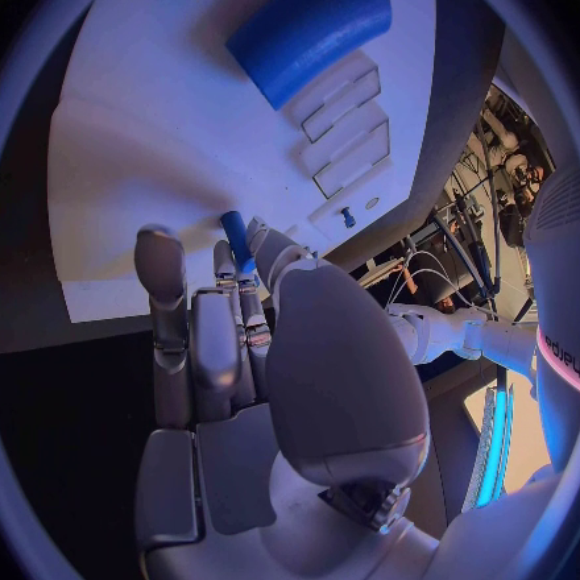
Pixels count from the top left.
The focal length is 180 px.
Depth of the spot at pixel [330, 116] from the viewer? -> roughly 8.9cm
What's the distance from my viewpoint to the small blue pin @ [237, 239]? -> roughly 12.5cm
The spot at pixel [330, 116] is how far from the small blue pin @ [237, 239]? -> roughly 9.2cm
Estimate the true distance between the spot at pixel [368, 199] and the spot at pixel [256, 135]. -> roughly 17.7cm
The spot at pixel [396, 232] is how far from the spot at pixel [327, 170]? -> roughly 46.6cm
From this vantage point, how far off is the spot at pixel [256, 135]? -> roughly 9.4cm
